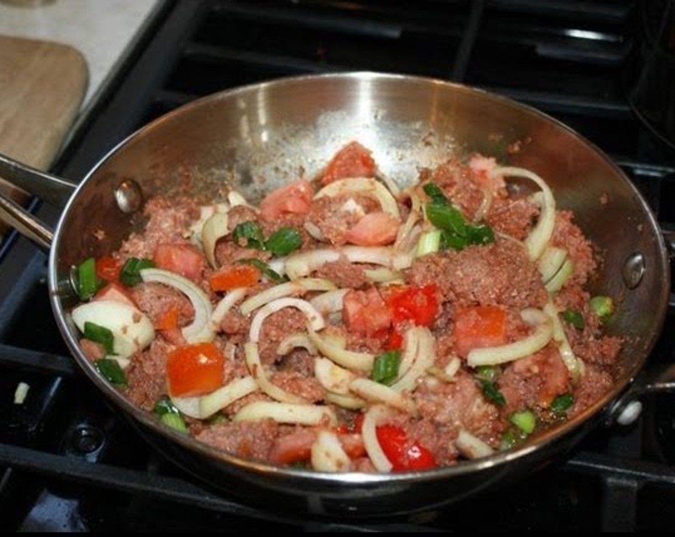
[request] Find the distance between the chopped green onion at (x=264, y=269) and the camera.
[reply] From the viewpoint of this photo, the chopped green onion at (x=264, y=269) is 72.4 centimetres away.
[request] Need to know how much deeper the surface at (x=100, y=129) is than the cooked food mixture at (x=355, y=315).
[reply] The camera's distance to the surface at (x=100, y=129) is greater than its distance to the cooked food mixture at (x=355, y=315) by 11.7 centimetres.
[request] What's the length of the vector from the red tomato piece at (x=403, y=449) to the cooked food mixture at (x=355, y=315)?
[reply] The estimated distance from the cooked food mixture at (x=355, y=315) to the red tomato piece at (x=403, y=449) is 8.1 centimetres.
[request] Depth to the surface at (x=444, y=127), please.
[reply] The surface at (x=444, y=127) appears at a camera distance of 78.9 centimetres.
